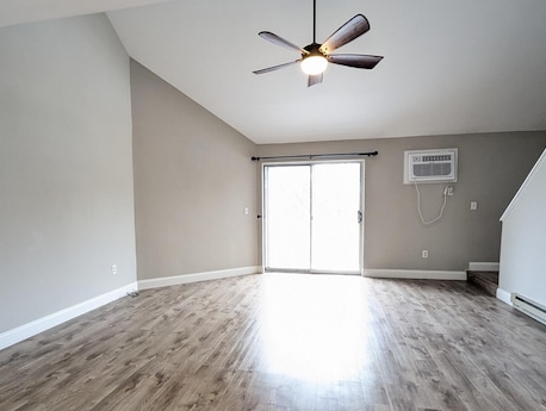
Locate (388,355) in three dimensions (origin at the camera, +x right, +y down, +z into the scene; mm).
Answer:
(941, 1243, 2556)

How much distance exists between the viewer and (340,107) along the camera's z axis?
4674 mm

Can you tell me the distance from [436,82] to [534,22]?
103cm

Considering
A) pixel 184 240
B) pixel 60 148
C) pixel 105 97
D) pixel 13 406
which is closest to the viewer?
pixel 13 406

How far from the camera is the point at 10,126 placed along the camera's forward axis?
2.75 meters

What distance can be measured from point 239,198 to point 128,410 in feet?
13.0

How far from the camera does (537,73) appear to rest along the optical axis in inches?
156

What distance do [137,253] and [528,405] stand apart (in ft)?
14.3

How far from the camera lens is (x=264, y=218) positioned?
19.1 feet

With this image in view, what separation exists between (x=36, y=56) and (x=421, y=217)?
18.3 feet

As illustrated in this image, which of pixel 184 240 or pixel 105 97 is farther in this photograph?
pixel 184 240

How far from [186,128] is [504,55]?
13.6 ft

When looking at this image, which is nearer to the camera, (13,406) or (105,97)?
(13,406)

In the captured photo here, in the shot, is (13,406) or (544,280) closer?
(13,406)

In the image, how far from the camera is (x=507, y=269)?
3.99 metres

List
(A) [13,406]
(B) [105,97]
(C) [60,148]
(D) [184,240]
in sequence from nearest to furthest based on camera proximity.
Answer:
(A) [13,406] → (C) [60,148] → (B) [105,97] → (D) [184,240]

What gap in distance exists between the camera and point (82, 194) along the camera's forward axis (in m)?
3.52

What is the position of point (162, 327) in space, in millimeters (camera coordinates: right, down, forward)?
(-1142, 1259, 3134)

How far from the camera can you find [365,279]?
17.5ft

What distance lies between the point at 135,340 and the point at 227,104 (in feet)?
11.3

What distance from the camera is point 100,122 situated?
3.83 m

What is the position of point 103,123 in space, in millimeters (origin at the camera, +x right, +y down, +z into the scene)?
(-2123, -1013, 3870)

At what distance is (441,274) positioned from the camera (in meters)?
5.28
